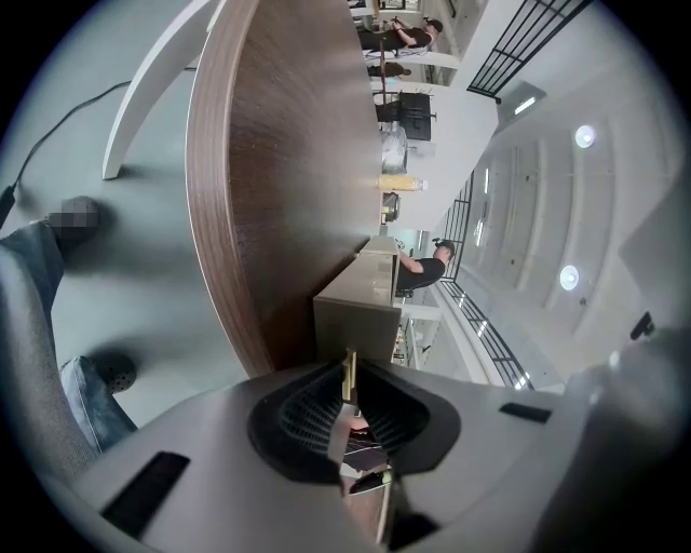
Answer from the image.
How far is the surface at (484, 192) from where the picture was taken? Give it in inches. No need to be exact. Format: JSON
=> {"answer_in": 230}
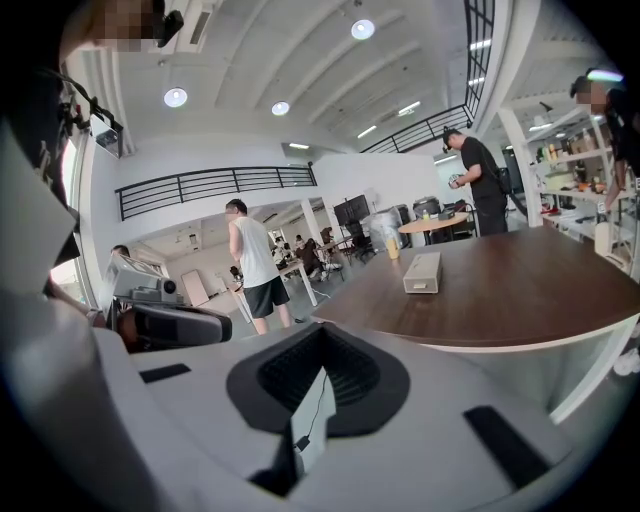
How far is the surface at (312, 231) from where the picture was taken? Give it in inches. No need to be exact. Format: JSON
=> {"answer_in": 210}
